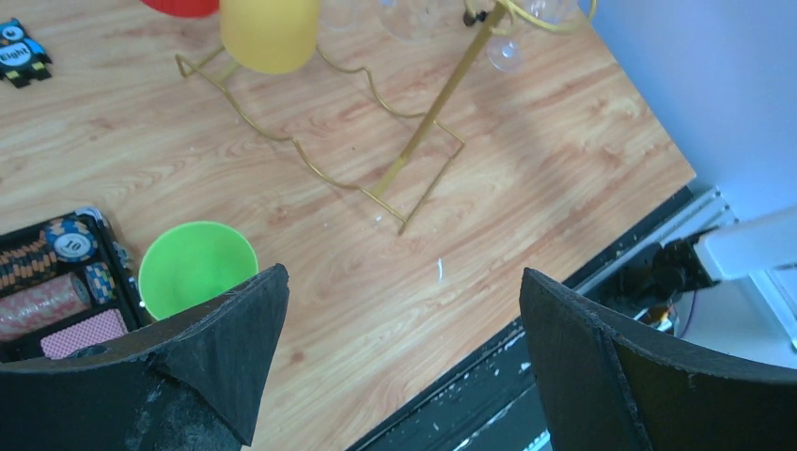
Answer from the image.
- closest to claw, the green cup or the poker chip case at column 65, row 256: The green cup
